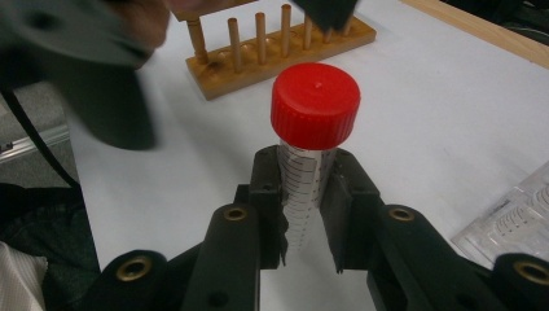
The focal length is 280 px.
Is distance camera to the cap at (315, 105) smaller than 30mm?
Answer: no
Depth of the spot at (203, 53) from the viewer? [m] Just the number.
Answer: 0.317
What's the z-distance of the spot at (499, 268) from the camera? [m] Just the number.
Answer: 0.056
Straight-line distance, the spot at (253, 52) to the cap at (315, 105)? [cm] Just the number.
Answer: 30.5
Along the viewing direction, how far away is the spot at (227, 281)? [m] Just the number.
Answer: 0.050
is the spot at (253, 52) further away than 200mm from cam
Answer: yes
